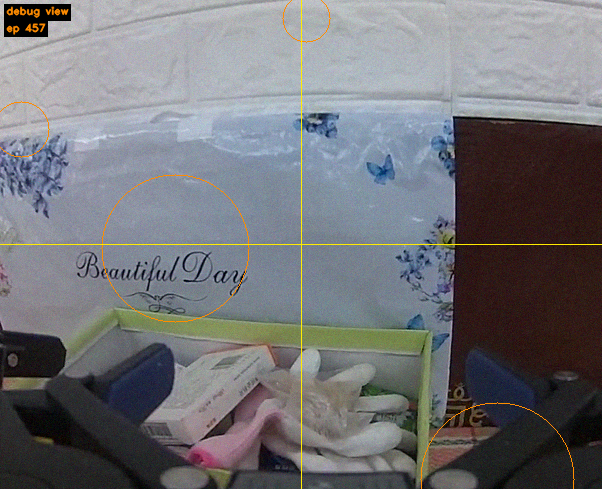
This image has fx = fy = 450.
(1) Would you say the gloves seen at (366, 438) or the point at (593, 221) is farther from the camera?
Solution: The point at (593, 221).
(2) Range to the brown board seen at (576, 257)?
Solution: The camera is 11.3 inches from the brown board seen at (576, 257).
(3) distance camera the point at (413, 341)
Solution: 12.9 inches or so.
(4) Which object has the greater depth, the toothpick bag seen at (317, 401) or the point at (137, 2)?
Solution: I think the point at (137, 2).
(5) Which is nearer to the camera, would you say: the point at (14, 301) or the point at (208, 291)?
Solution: The point at (208, 291) sits closer.
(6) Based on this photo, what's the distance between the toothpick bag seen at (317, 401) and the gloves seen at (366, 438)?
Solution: I get 1.4 inches.
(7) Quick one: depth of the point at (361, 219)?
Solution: Around 12.5 inches.
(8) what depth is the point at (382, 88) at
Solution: Estimated at 12.3 inches.
